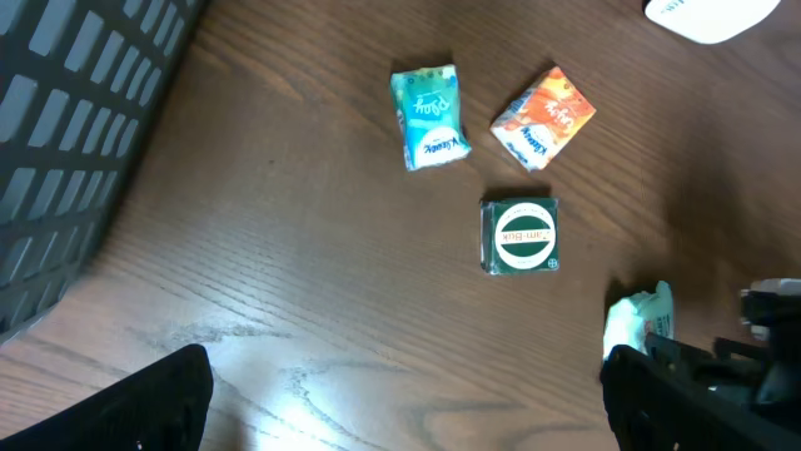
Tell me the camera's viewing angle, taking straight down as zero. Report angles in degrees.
11
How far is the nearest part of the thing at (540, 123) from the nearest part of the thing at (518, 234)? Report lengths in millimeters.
25
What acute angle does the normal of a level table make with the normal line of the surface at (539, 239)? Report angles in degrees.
2
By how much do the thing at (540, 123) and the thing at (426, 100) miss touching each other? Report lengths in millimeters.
30
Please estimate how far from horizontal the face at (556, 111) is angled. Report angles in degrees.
11
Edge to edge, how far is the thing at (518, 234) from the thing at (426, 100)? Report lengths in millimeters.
43
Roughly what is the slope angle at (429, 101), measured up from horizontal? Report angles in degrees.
6
